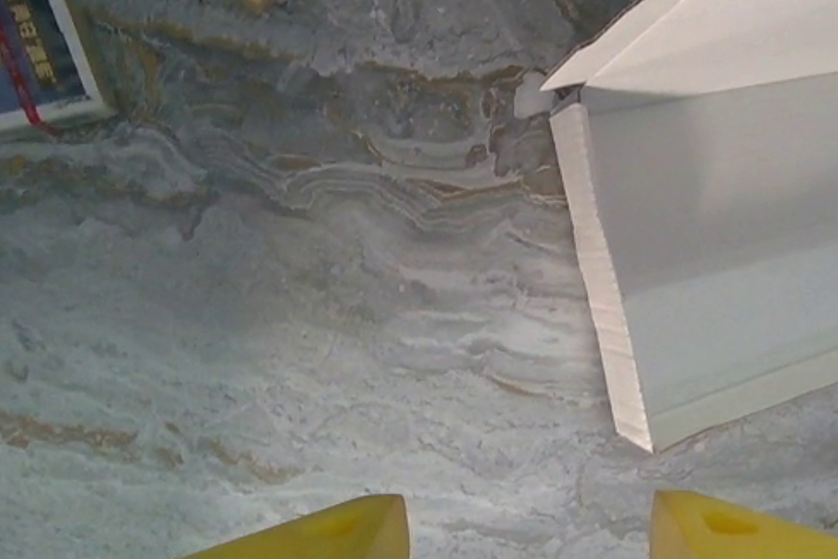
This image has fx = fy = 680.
- Were the photo reflected across its horizontal midline, where would the paper box at <773, 148> end up, left or right?
(A) right (B) left
- A
- After flipping this image so top swaps with bottom, is the paper box at <773, 148> on the left or right?
(A) left (B) right
- B
